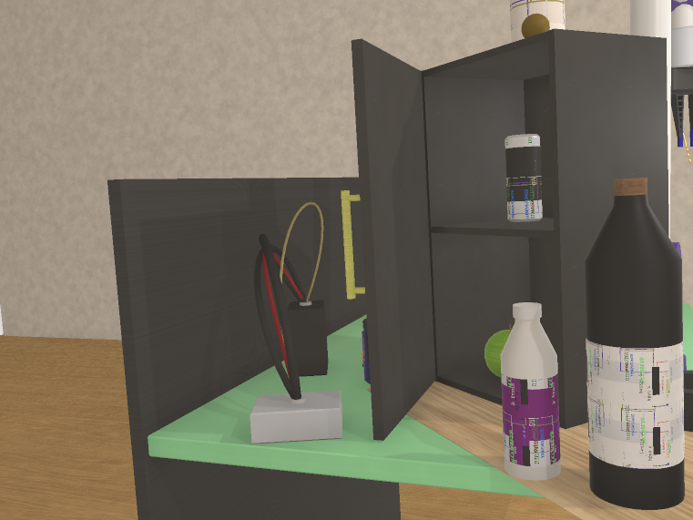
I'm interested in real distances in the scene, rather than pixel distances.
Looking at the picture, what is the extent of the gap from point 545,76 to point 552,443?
629 mm

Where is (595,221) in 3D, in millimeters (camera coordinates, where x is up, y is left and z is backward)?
(48, -315, -865)

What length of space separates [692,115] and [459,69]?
2.371ft

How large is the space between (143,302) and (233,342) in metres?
0.24

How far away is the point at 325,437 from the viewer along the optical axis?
0.88m

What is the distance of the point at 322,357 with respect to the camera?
1.18m

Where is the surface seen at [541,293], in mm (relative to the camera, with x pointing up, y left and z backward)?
(-57, -331, -1161)

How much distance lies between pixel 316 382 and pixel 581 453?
1.579ft

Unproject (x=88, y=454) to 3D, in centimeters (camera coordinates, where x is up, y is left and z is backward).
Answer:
(-76.0, 100.6, -268.2)

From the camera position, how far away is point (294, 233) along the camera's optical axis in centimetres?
136.3

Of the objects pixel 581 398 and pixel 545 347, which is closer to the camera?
pixel 545 347

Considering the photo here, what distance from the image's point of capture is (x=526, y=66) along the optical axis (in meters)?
1.01

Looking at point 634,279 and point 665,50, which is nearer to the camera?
point 634,279

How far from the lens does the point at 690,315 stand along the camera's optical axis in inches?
58.95

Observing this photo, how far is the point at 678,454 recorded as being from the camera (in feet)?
2.12

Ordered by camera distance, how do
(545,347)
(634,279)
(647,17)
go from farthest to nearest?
(647,17) > (545,347) > (634,279)

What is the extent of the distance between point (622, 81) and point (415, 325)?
430 mm

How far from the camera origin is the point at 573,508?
2.149ft

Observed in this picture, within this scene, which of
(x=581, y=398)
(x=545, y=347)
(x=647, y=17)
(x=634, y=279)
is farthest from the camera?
(x=647, y=17)

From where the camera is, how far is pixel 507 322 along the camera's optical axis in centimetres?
116.4

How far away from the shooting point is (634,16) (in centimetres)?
105.3

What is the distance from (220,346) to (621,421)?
65.4 cm
